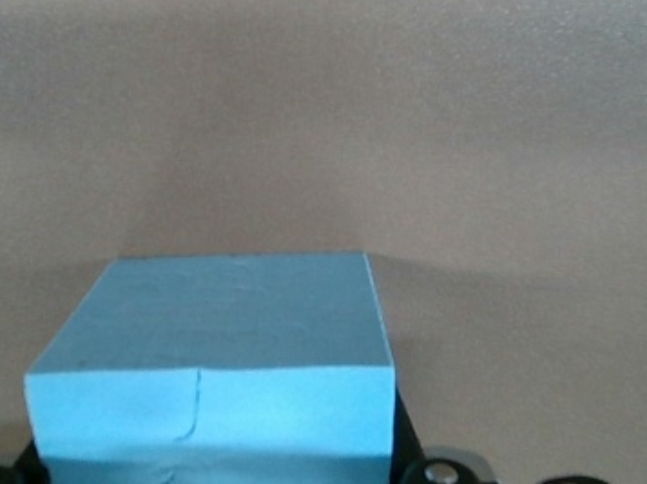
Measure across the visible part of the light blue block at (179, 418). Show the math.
Actual span: about 6.1 cm
Endpoints: (31, 418), (392, 418)
Span in pixels = 392 - 31 = 361 px
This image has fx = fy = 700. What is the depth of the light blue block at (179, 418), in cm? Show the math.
Depth = focal length * actual span / span in pixels = 700 * 6.1 / 361 = 11.8 cm
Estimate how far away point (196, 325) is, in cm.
13.4
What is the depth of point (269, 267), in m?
0.16
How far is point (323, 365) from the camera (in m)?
0.12
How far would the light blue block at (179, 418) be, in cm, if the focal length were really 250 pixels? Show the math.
Depth = focal length * actual span / span in pixels = 250 * 6.1 / 361 = 4.2 cm
